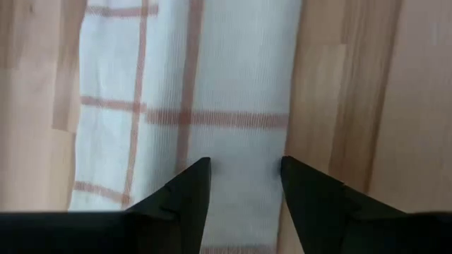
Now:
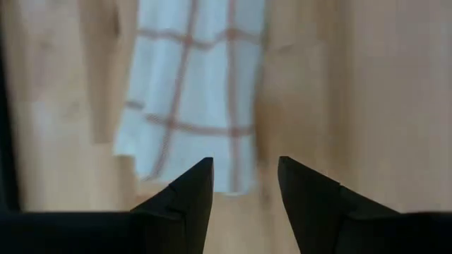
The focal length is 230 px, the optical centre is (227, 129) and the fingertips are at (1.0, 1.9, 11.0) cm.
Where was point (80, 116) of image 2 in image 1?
[46, 95]
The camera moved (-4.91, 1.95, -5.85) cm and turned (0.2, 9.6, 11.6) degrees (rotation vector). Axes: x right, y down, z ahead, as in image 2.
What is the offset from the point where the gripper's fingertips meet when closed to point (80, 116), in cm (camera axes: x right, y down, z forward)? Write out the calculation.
In image 1: (46, 95)
Lens distortion: small
Corrected for the turn = (46, 95) rotated by (-0.2, -9.6, -11.6) degrees = (-30, 138)
Disparity in x = -30 − 80 = -110 px
Pixels from centre = -30 − 227 = -257 px
Depth = (focal length × move right − pixels from centre × move ahead) / disparity = (230 × (-4.91) − (-257) × (-5.85)) / (-110) = (-1129.3 − 1503.45) / (-110) = -2632.75 / (-110) = 23.9 cm
Right of the camera ≈ -15.6 cm
Down from the camera ≈ -1.3 cm
From the fingertips = (right, down, depth) − fingertips = (-15.6, -1.3, 23.9) − (1.0, 1.9, 11.0) = (-16.6, -3.2, 12.9) cm
Would the fingertips close on that exact spot? no
